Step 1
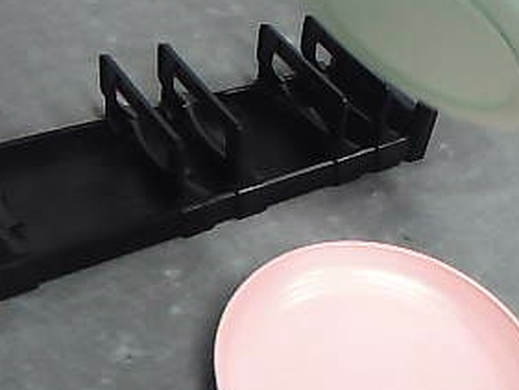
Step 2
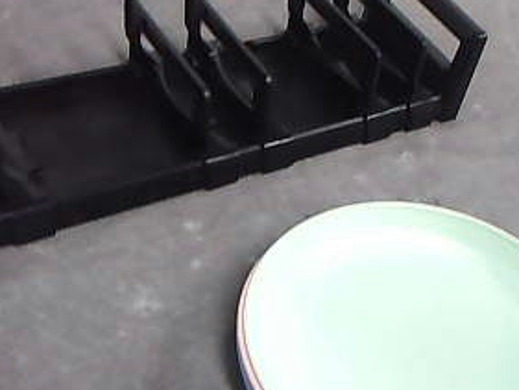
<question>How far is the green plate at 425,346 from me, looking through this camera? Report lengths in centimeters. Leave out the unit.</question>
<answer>47.5</answer>
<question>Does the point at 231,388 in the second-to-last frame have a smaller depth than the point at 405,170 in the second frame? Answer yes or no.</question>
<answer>yes</answer>
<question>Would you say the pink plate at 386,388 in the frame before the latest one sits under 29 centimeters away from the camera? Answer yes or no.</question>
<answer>no</answer>
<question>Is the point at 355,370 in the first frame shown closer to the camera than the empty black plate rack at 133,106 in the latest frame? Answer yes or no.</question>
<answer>yes</answer>
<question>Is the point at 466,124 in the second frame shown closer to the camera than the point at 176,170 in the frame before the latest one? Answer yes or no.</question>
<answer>no</answer>
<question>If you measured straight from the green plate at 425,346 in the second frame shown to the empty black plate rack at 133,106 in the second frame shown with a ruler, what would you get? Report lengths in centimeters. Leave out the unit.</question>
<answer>25.8</answer>
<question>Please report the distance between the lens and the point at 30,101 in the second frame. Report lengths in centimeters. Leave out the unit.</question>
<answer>56.7</answer>
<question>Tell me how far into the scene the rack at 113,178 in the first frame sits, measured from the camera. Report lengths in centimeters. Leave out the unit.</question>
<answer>59.8</answer>
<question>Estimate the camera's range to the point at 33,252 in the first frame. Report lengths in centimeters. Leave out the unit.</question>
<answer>51.6</answer>
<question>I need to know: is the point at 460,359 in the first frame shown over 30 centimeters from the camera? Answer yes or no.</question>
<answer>yes</answer>
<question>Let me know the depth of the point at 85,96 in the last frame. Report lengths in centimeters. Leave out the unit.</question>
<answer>58.5</answer>
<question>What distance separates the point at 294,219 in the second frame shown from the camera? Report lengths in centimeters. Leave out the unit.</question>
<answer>54.5</answer>
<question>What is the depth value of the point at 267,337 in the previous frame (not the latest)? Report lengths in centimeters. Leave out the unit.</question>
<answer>50.0</answer>
